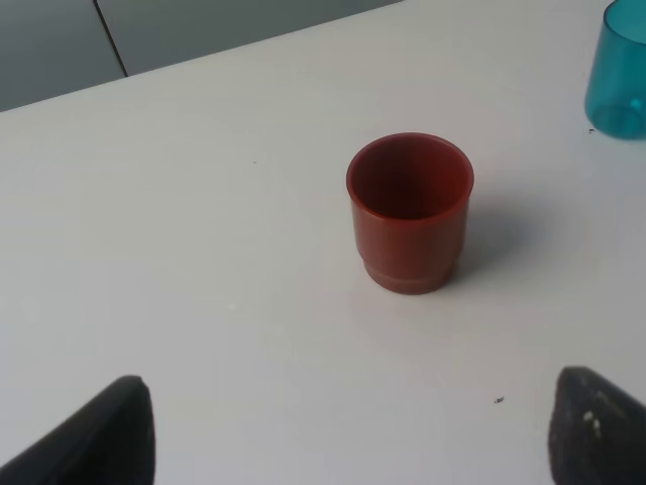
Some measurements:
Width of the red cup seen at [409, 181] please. 70 mm.
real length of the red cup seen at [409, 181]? 108 mm.
